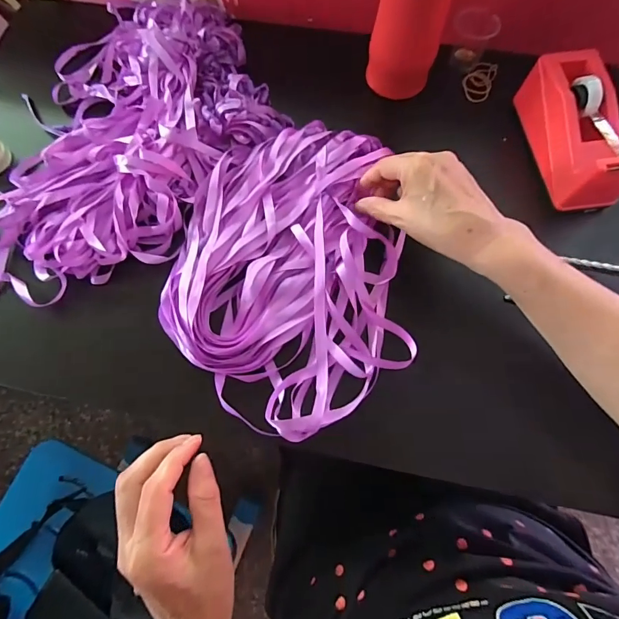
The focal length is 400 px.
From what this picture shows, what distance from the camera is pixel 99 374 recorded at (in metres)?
0.857

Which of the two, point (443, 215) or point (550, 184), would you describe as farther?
point (550, 184)

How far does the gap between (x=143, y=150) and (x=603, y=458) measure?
0.519m

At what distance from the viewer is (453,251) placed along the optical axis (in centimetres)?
31.7

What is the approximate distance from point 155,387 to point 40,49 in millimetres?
677

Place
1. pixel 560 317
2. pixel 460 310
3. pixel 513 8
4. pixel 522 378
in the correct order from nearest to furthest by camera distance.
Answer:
pixel 560 317 < pixel 522 378 < pixel 460 310 < pixel 513 8

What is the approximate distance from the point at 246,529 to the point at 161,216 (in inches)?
34.88

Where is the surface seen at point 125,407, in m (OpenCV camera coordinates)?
(-0.406, 0.213, 0.899)

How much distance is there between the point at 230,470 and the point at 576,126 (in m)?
0.979

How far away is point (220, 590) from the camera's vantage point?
0.927ft

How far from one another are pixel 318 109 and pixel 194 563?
1.753ft

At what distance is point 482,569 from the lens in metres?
0.359

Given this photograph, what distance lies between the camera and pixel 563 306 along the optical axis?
0.297 m

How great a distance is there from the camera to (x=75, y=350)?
0.807 meters

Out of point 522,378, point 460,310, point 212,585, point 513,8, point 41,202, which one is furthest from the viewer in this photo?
point 513,8

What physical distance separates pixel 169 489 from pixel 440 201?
281 millimetres

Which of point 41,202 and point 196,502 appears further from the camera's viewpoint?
point 41,202

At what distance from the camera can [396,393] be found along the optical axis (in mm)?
528

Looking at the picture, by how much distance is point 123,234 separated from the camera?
389 mm

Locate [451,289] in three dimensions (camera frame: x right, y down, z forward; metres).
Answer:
(0.174, -0.027, 0.501)

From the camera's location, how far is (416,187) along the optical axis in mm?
318

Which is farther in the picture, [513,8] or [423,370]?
[513,8]

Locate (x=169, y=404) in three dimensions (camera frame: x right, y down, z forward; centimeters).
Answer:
(-32.5, 21.6, 94.7)
